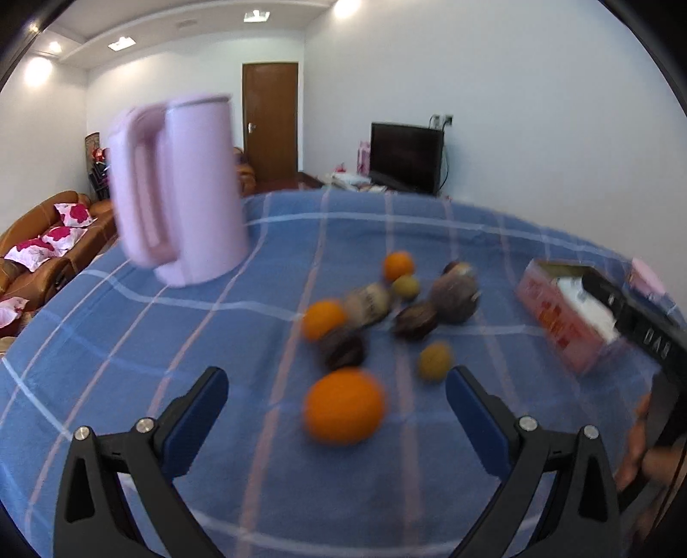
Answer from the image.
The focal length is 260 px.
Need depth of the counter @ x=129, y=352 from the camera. Approximately 0.184 meters.
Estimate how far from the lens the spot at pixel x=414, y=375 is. Looks like 0.188 meters.
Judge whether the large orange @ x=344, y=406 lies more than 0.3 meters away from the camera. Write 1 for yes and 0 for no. 0
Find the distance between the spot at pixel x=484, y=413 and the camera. Close to 0.069 meters.
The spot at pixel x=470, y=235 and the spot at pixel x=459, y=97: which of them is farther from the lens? The spot at pixel x=459, y=97 lies farther out.
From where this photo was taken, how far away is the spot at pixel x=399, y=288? That's 0.258 meters.
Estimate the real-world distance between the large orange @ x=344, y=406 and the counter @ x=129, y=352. Close to 0.203 meters.
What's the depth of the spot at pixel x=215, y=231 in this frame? Close to 0.270 meters.
